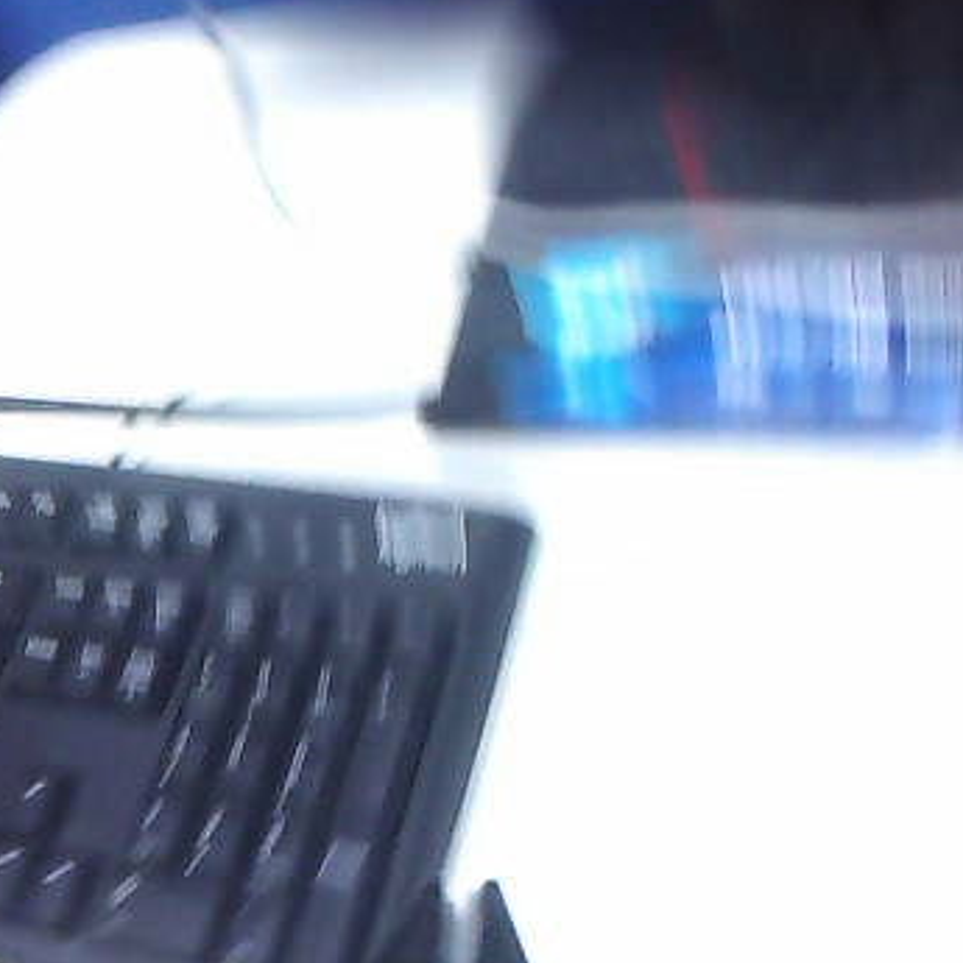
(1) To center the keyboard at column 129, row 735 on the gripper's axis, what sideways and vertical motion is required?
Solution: Move the gripper 11.7 centimetres to the left and 17.7 centimetres down.
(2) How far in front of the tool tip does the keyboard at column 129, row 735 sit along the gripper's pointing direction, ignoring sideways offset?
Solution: 18.4 centimetres forward.
